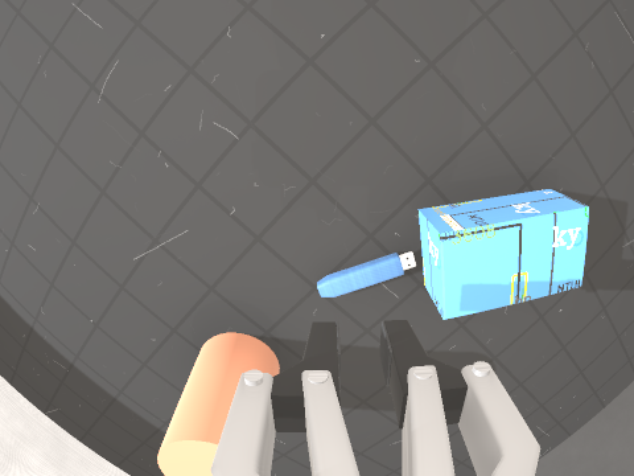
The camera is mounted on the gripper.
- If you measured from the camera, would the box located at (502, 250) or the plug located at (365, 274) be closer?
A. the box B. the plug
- A
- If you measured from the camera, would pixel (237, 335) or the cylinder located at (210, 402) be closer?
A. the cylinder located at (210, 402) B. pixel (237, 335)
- A
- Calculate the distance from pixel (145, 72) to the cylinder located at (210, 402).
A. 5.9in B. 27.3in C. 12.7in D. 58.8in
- A
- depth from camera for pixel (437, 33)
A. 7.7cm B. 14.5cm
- B
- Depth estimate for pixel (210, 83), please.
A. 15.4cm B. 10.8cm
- A
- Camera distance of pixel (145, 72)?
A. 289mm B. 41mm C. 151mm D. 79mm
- C
